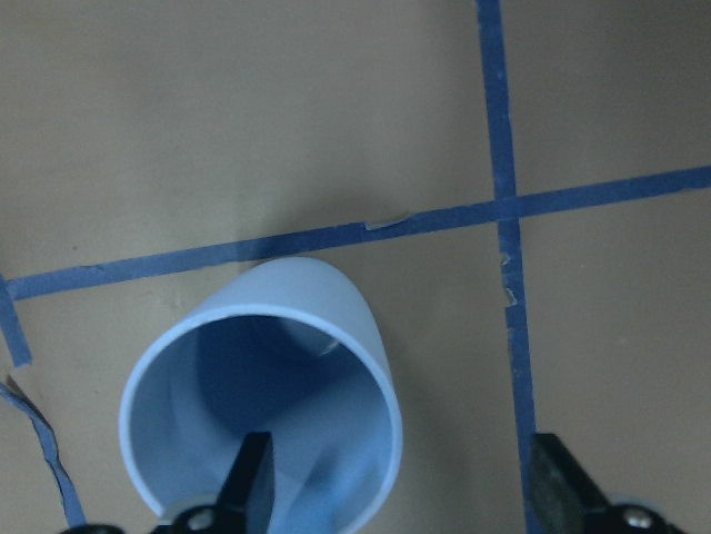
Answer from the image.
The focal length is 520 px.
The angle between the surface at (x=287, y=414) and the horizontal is 80 degrees.
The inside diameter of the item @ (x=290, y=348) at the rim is 75 mm.
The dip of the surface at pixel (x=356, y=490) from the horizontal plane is 89 degrees.
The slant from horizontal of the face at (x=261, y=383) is 80 degrees.
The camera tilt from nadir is 15 degrees.
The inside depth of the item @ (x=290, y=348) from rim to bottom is 105 mm.
